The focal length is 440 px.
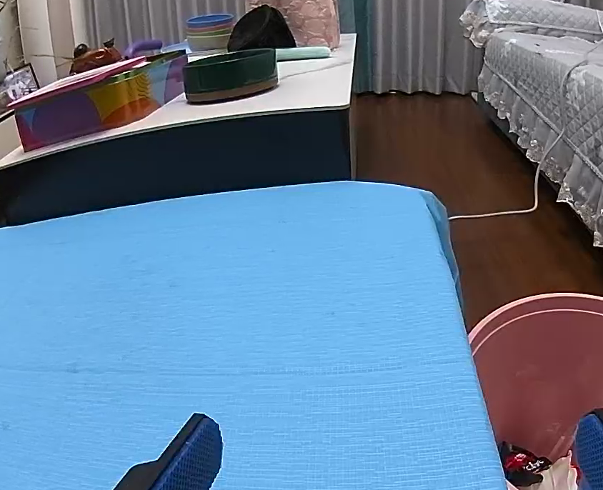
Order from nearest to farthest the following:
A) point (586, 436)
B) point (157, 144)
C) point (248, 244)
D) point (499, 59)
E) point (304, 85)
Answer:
1. point (586, 436)
2. point (248, 244)
3. point (157, 144)
4. point (304, 85)
5. point (499, 59)

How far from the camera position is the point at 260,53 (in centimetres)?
61.5

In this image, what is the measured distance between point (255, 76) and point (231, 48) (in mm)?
388

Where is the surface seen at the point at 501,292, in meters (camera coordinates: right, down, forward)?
(0.398, 0.091, 0.811)

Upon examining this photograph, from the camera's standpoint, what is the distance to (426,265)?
37.6cm

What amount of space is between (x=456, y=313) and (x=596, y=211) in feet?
2.28

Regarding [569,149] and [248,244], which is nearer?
[248,244]

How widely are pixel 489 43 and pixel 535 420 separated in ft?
5.06

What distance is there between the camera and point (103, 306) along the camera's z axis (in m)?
0.39

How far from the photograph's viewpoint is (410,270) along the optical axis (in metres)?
0.38

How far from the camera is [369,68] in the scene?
2.19 meters

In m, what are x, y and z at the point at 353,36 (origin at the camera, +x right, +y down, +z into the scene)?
(0.139, -0.691, 1.333)

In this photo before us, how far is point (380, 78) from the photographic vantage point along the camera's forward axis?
221.6cm

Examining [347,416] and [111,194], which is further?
[111,194]

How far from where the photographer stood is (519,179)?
1.25 meters

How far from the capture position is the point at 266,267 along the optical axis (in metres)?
0.41

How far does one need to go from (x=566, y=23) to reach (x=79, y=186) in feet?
6.10
